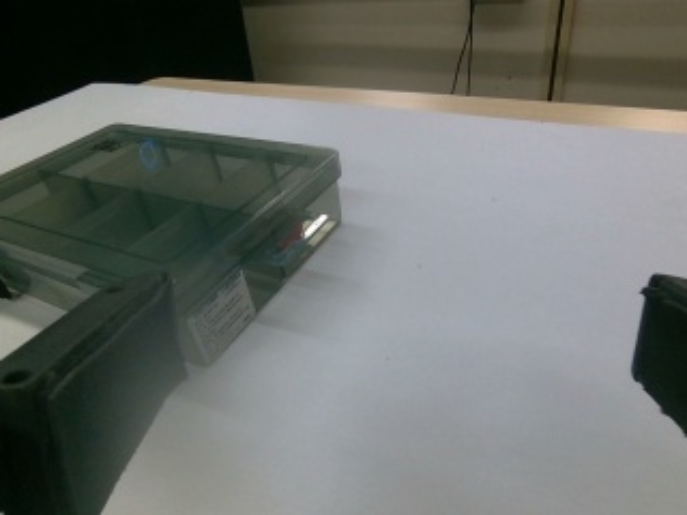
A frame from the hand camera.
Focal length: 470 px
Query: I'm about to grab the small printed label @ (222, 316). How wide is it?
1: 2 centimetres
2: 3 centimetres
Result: 2
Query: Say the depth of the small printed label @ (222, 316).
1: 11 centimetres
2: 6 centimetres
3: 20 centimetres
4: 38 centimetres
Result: 3
